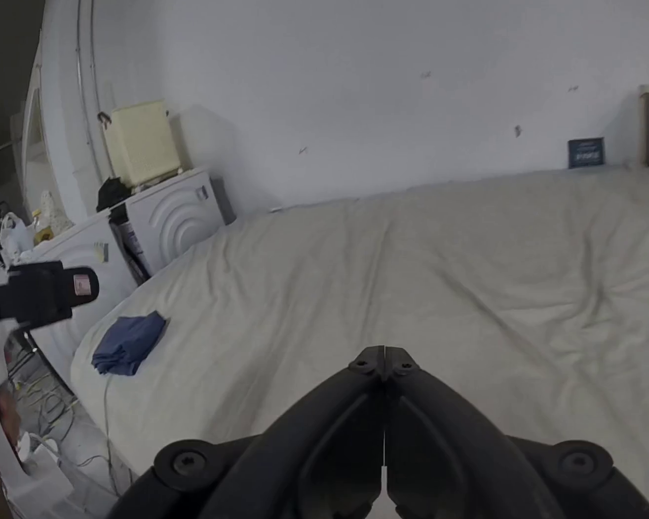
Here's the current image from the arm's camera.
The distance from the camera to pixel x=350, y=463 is 2.7 inches.
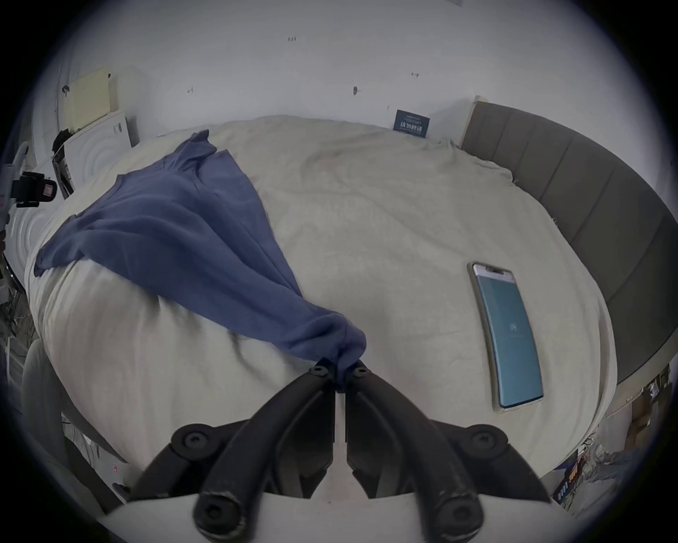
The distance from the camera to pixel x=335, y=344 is 4.3 inches.
